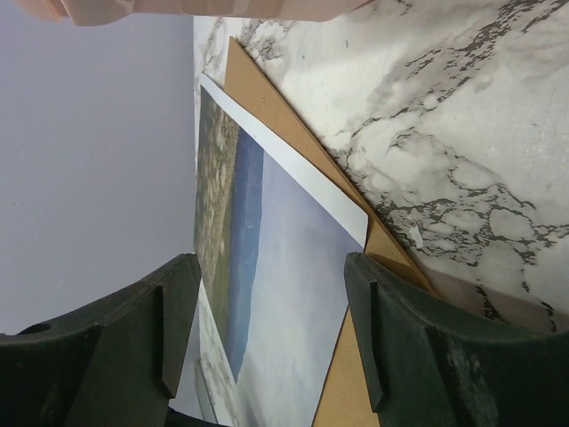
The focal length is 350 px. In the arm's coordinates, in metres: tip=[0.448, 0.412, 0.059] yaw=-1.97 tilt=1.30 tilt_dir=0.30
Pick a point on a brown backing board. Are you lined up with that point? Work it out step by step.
Brown backing board: at (344, 400)
Where the gripper would land if it went straight down: (352, 255)
Offset right in the image ~ -0.007 m
Offset up in the image ~ -0.073 m
Image right, in the arm's axes = (cos(yaw), sin(yaw)) = (cos(-1.97), sin(-1.97)) = (-0.389, -0.921)
Image up, in the arm's axes = (-sin(yaw), cos(yaw)) = (0.921, -0.389)
Move = offset right * image right + offset up * image up = -0.007 * (-0.389, -0.921) + (-0.073) * (0.921, -0.389) = (-0.065, 0.035) m
Goal = tip + move = (0.448, 0.412) + (-0.065, 0.035) = (0.383, 0.447) m
Length of the move = sqrt((-0.065)**2 + 0.035**2) = 0.074 m
Lined up (within 0.02 m)? 0.074 >= 0.02, so no
